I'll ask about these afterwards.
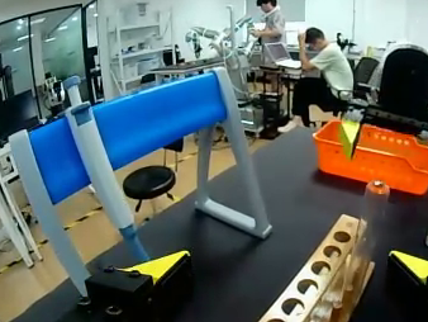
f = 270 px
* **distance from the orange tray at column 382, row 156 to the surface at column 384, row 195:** 0.37 m.
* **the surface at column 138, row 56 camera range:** 4.44 m.
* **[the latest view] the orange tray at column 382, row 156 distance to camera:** 0.47 m.
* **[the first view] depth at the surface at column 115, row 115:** 0.27 m.
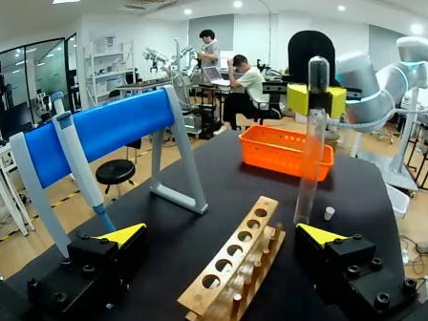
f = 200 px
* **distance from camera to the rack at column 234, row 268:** 0.23 m.
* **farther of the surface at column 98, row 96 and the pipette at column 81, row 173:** The surface at column 98, row 96.
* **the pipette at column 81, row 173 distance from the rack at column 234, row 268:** 0.22 m.
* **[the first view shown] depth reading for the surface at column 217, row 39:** 2.71 m.
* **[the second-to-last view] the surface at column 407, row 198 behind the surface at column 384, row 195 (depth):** 0.28 m.
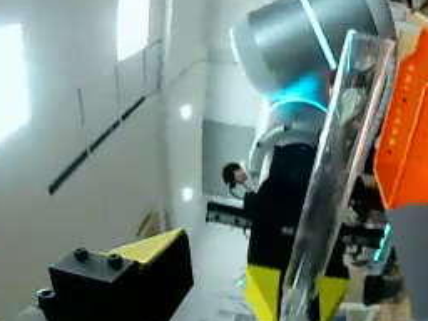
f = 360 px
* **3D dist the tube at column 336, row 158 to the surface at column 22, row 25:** 2.20 m.
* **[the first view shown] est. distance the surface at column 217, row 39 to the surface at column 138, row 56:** 2.29 m.
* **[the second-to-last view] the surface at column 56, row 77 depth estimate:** 3.87 m.
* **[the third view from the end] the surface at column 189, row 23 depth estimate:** 5.08 m.
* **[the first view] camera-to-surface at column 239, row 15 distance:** 5.90 m.
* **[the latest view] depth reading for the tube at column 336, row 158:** 0.14 m.
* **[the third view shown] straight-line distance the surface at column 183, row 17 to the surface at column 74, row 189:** 2.57 m.
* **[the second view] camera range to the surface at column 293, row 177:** 0.57 m.
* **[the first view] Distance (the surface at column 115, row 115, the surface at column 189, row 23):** 5.57 m.
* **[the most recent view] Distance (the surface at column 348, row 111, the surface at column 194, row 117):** 5.55 m.
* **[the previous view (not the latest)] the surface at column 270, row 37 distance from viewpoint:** 4.51 m.
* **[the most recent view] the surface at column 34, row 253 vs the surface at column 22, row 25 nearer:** The surface at column 22, row 25.
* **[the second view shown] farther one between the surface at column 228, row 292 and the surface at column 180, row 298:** The surface at column 228, row 292.
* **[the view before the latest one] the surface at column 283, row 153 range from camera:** 0.55 m.
